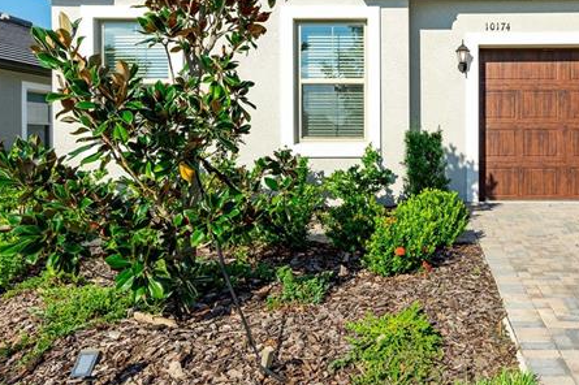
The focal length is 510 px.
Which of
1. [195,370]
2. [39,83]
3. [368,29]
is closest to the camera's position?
[195,370]

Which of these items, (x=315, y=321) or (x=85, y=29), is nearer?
(x=315, y=321)

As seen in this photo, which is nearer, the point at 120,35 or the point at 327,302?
the point at 327,302

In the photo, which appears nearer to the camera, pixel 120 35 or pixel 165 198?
pixel 165 198

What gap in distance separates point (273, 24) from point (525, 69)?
4.22 m

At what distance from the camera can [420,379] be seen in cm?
306

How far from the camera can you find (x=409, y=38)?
25.9 ft

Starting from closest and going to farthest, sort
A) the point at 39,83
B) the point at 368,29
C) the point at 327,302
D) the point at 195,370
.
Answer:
the point at 195,370 < the point at 327,302 < the point at 368,29 < the point at 39,83

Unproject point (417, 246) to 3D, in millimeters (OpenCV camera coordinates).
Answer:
(1233, 508, 4835)

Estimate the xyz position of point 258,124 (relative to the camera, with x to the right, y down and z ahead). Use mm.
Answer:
(-382, -1094, 8322)

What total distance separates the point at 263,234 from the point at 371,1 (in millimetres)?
4327

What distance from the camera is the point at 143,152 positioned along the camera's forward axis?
3.91 metres

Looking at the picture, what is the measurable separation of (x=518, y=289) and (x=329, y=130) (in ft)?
14.7

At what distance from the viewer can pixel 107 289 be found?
483cm

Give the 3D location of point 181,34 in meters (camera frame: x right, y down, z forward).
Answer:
(-0.72, -1.17, 4.01)

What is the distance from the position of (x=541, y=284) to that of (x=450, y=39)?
17.0 ft

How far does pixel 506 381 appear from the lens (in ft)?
9.01

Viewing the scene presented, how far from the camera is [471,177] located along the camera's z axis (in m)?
8.35

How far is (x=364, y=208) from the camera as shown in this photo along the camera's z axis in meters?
5.55

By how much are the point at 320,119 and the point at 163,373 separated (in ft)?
17.3

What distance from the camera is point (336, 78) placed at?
803cm

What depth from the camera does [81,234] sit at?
12.9ft

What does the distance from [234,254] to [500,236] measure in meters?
3.15
